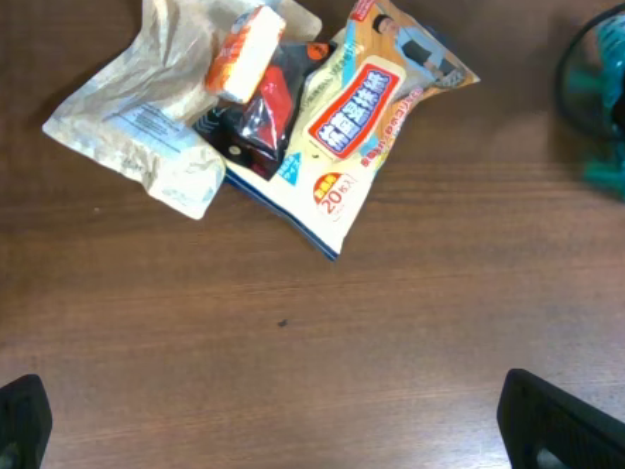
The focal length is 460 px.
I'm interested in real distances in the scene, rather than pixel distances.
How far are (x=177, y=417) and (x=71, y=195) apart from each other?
0.692 feet

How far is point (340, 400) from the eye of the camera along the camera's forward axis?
1.301 feet

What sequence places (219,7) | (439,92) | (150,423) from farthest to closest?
(439,92) > (219,7) > (150,423)

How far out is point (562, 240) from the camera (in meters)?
0.454

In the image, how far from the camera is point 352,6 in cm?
45.8

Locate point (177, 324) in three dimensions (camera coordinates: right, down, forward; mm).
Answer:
(-116, 77, 384)

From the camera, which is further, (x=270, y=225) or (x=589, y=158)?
(x=589, y=158)

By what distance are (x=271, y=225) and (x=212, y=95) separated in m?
0.126

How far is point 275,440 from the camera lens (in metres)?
0.383

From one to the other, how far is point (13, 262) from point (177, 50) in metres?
0.230

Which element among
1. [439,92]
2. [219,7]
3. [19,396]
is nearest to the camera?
[19,396]

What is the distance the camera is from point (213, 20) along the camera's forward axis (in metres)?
0.395

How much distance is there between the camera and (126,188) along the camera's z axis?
39.4 centimetres

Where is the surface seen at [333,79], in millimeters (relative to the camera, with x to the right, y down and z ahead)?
(18, -134, 399)

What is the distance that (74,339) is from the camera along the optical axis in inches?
14.49

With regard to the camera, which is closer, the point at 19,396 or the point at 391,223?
the point at 19,396

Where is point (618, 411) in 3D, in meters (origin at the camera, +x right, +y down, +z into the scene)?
(0.278, 0.162, 0.436)

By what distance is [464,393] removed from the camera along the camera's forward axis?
41.5cm

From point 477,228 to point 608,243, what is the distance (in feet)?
0.436

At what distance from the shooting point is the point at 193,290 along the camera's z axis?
390 mm

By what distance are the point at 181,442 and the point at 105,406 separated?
0.070 metres

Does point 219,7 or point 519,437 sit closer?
point 519,437

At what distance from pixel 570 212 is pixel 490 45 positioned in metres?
0.184
